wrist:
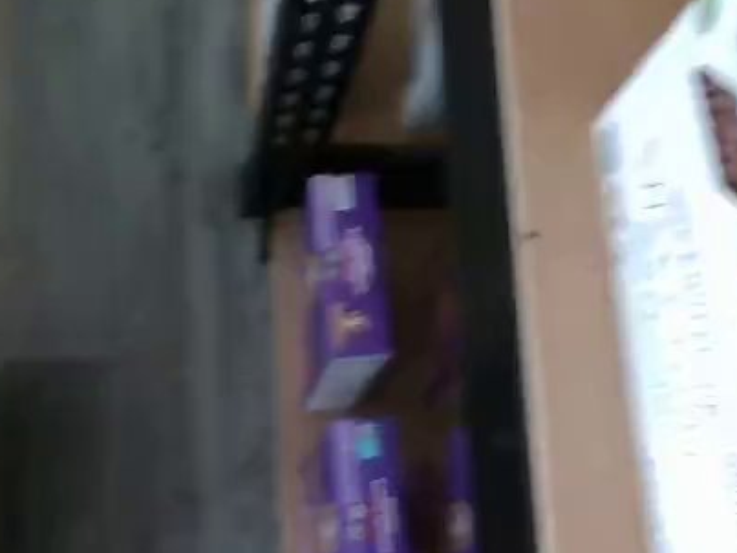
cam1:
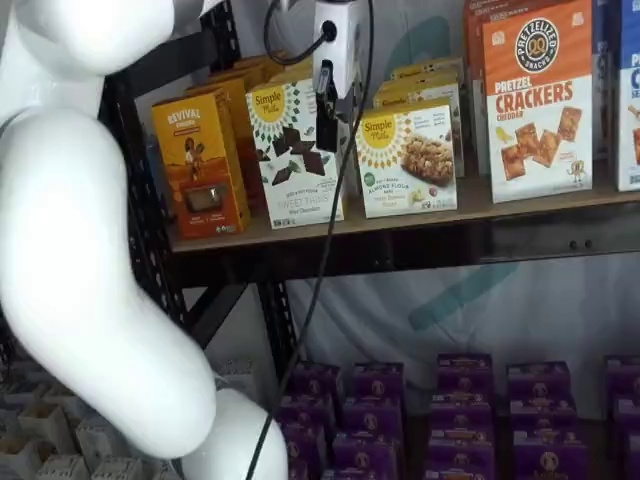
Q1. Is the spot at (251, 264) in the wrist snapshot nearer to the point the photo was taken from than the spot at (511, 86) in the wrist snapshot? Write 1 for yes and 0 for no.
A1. 0

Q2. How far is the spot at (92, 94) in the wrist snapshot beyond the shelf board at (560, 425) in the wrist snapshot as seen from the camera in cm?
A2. 79.5 centimetres

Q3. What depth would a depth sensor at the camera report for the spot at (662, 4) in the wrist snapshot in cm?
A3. 36.2 centimetres

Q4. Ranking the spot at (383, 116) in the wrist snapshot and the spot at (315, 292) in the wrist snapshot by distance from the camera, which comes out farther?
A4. the spot at (383, 116) in the wrist snapshot

